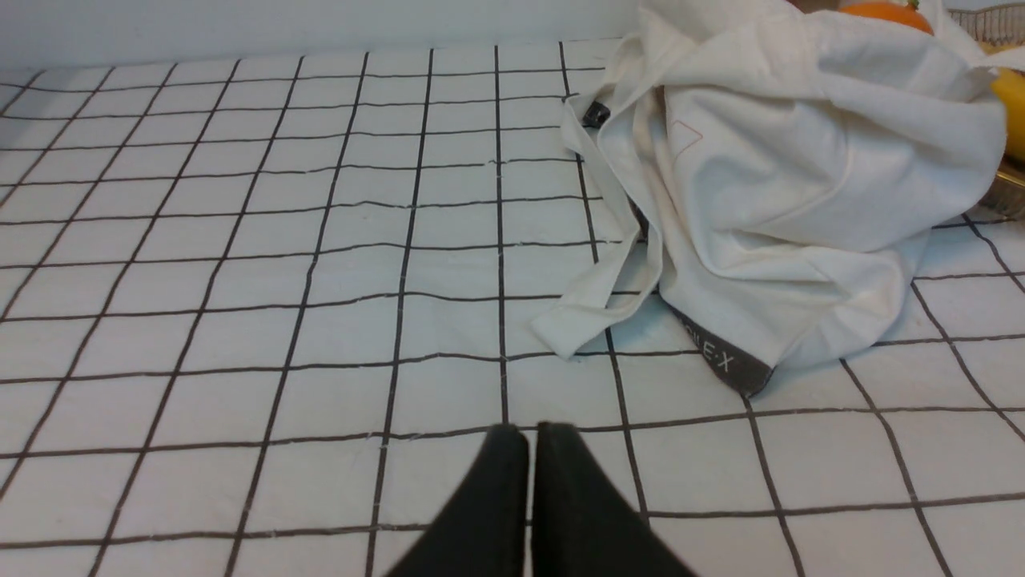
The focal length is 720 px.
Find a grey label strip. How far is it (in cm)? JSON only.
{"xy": [721, 365], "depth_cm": 29.8}
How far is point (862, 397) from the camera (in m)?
0.295
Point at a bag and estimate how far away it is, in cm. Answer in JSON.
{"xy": [801, 199], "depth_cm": 30.9}
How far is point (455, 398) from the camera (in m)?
0.298
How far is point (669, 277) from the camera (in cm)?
32.6
